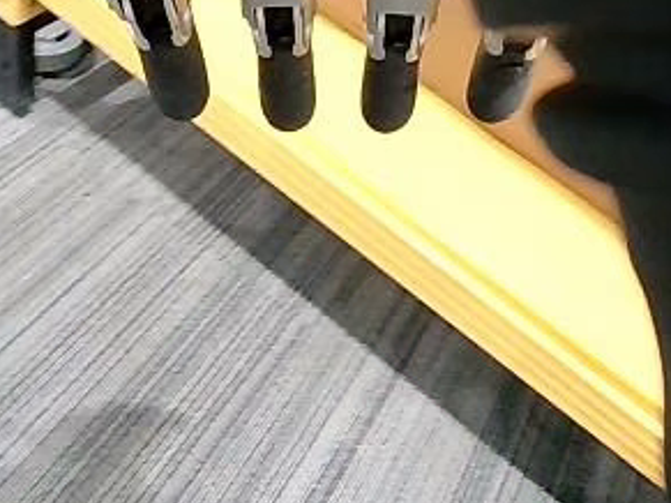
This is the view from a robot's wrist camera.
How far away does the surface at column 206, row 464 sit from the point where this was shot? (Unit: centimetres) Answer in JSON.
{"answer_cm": 52.6}
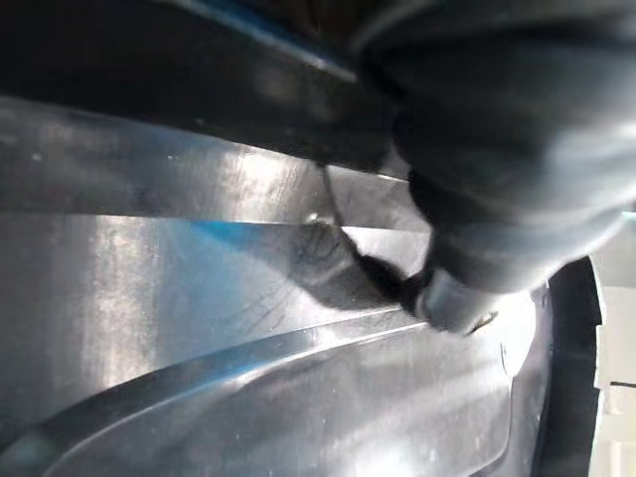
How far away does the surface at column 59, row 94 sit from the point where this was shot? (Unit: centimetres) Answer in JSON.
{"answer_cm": 6.7}
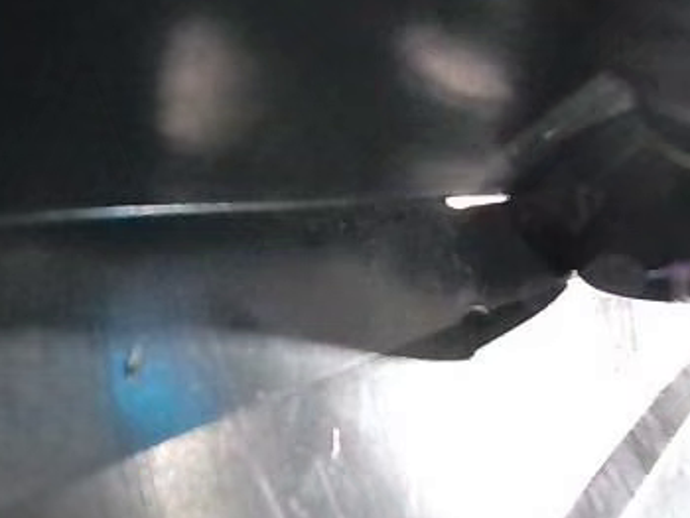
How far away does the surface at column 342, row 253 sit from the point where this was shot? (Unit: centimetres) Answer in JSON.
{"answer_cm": 7.9}
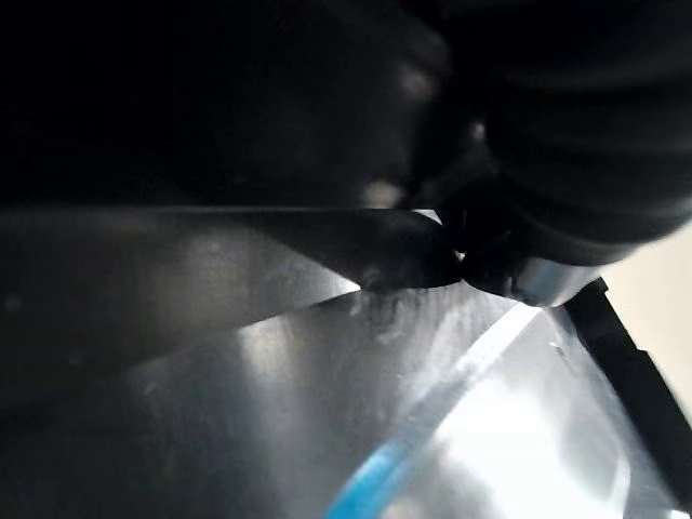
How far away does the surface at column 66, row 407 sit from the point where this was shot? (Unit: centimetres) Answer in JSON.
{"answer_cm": 3.5}
